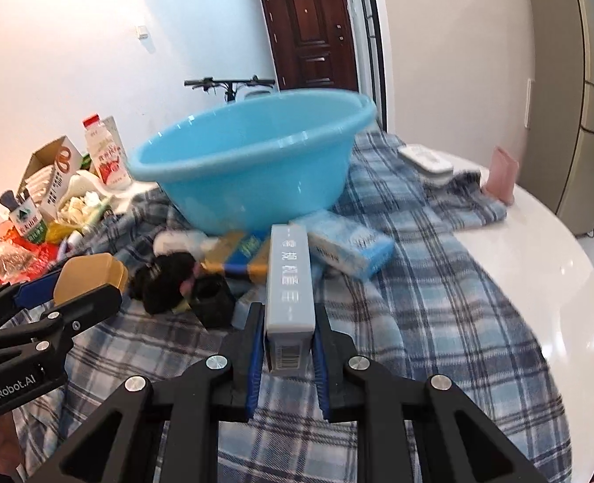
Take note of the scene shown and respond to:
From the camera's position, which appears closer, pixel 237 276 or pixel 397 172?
pixel 237 276

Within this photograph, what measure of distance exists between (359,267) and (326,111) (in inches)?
10.02

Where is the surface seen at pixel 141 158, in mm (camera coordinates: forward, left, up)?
(268, 181, 97)

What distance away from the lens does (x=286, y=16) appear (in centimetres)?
279.7

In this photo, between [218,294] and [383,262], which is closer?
[218,294]

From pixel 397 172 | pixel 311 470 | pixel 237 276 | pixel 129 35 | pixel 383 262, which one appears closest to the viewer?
pixel 311 470

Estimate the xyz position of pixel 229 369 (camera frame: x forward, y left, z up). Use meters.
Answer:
(0.073, 0.020, -0.039)

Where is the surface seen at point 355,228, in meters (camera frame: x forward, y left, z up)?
(0.252, -0.055, 0.012)

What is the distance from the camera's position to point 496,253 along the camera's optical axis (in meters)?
0.235

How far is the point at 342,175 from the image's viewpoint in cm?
28.8

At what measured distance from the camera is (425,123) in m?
1.326

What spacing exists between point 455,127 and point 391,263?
59.43 inches

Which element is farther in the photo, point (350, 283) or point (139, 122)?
point (139, 122)

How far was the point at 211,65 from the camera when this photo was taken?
65.97 inches

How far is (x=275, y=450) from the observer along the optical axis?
0.453 feet

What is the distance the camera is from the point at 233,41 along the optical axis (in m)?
1.991

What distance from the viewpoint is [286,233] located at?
0.469 feet

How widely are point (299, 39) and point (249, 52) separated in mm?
1149

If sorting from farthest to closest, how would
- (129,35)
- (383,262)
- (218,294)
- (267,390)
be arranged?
(129,35) > (383,262) > (218,294) > (267,390)

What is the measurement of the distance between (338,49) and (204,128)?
3727mm

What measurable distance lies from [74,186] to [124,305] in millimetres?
366

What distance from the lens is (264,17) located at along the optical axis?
280.7cm

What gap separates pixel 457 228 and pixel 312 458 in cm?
26.6
